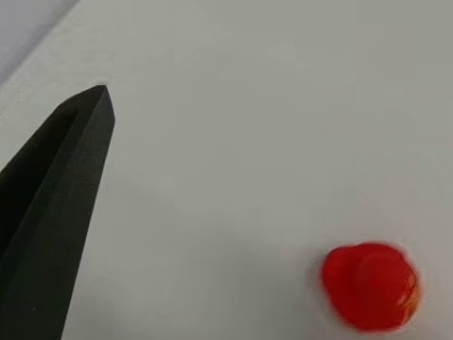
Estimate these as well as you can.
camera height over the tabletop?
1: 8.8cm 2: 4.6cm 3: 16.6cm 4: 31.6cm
4

